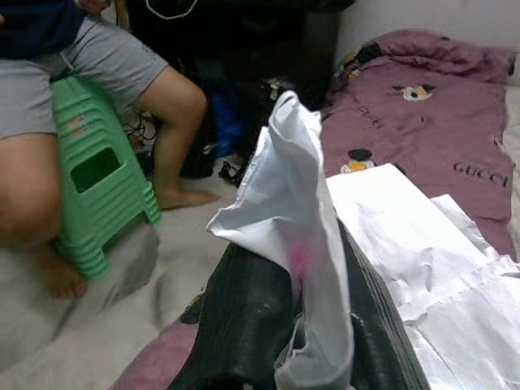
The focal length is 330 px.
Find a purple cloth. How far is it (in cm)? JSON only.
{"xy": [423, 107], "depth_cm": 86.1}
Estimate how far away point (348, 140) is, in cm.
75.1
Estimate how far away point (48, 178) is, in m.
0.64
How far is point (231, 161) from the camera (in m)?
1.31
